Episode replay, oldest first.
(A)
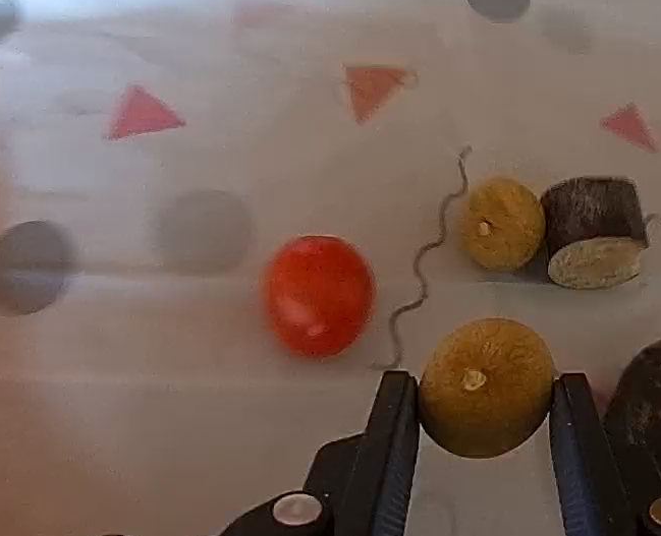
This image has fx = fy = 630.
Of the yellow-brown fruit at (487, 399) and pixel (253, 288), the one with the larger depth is pixel (253, 288).
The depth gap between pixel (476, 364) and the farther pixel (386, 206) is 3.2 inches.
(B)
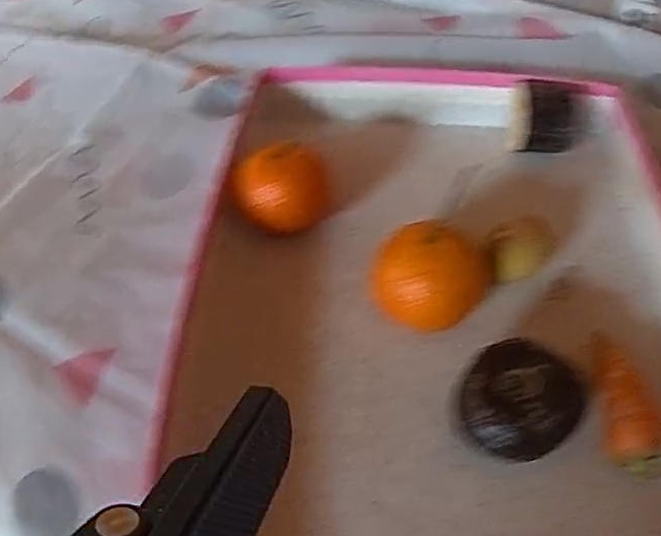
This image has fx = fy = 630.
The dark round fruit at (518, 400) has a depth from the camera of 7.4 inches.
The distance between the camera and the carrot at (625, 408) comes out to 7.4 inches.
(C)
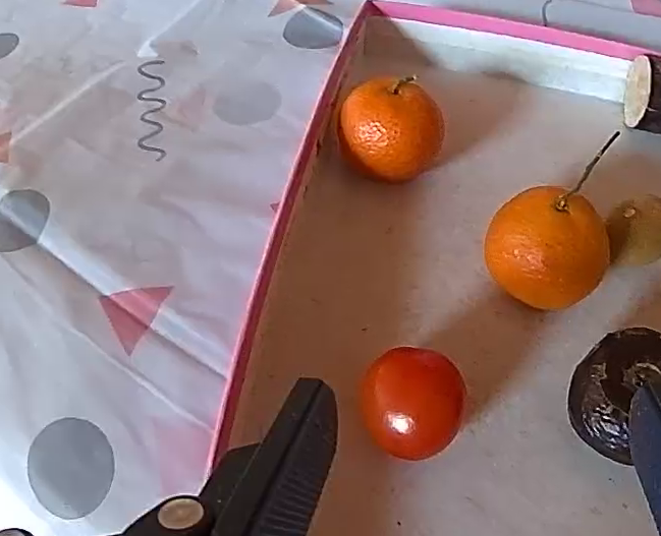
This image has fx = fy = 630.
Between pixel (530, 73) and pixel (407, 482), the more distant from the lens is pixel (530, 73).
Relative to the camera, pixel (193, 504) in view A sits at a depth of 5.6 inches.
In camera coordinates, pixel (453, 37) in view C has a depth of 10.6 inches.
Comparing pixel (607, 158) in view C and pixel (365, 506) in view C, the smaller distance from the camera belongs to pixel (365, 506) in view C.
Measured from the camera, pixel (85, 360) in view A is 6.2 inches away.
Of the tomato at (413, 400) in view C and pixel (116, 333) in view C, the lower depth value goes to the tomato at (413, 400) in view C.
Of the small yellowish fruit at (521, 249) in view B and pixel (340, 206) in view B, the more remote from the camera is pixel (340, 206) in view B.
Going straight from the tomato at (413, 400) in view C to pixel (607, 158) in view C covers 6.1 inches.
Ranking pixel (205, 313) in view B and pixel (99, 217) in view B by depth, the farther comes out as pixel (99, 217) in view B.
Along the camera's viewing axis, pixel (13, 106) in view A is 7.8 inches out.
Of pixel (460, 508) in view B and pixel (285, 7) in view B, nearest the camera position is pixel (460, 508) in view B.
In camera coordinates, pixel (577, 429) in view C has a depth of 6.5 inches.
